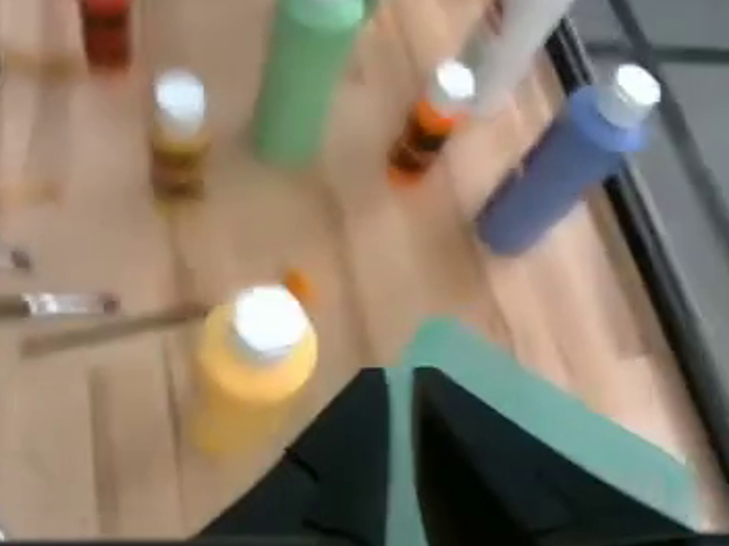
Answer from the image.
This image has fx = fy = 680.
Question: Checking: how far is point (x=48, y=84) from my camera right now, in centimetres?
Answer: approximately 46.7 centimetres

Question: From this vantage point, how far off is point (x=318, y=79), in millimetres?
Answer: approximately 409 millimetres

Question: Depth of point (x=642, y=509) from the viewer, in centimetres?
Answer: approximately 6.5 centimetres

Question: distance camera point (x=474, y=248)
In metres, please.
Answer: approximately 0.503 metres

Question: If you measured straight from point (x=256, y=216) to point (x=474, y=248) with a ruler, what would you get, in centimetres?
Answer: approximately 16.1 centimetres

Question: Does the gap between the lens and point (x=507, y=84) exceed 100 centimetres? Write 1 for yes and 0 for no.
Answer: 0

